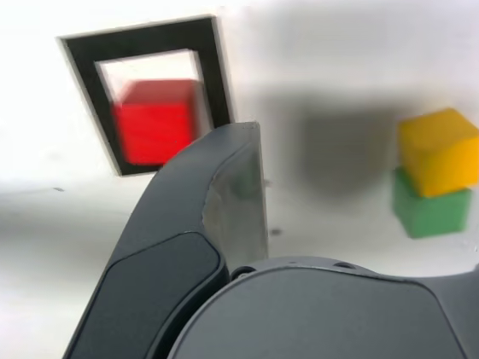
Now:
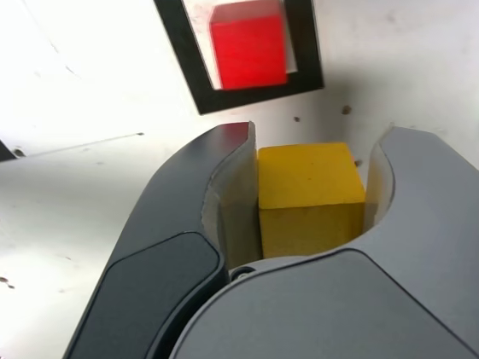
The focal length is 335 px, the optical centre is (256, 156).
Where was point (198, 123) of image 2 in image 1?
[117, 183]
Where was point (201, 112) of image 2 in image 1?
[120, 174]
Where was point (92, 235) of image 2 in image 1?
[2, 286]
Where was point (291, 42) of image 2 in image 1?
[207, 118]
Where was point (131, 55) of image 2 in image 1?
[49, 116]
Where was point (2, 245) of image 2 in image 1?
out of view
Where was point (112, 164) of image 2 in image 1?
[26, 216]
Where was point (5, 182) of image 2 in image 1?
out of view
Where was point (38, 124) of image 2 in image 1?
out of view
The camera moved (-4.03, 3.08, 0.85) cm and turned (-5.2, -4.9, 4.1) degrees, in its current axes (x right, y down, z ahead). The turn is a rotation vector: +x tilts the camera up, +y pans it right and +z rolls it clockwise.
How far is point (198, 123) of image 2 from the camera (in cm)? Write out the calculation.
Match in image 1: (117, 183)
Lens distortion: small
Corrected for the turn = (117, 183) rotated by (5.2, 4.9, -4.1) degrees = (151, 161)
Parallax in x = 151 - 198 = -47 px
Pixels from centre = 151 - 256 = -105 px
Depth = (focal length × move right - pixels from centre × move ahead) / parallax = (335 × (-4.03) - (-105) × 0.85) / (-47) = (-1350.05 - (-89.25)) / (-47) = -1260.8 / (-47) = 26.8 cm
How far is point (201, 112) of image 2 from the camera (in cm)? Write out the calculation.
Match in image 1: (120, 174)
Lens distortion: small
Corrected for the turn = (120, 174) rotated by (5.2, 4.9, -4.1) degrees = (153, 152)
Parallax in x = 153 - 201 = -48 px
Pixels from centre = 153 - 256 = -103 px
Depth = (focal length × move right - pixels from centre × move ahead) / parallax = (335 × (-4.03) - (-103) × 0.85) / (-48) = (-1350.05 - (-87.55)) / (-48) = -1262.5 / (-48) = 26.3 cm
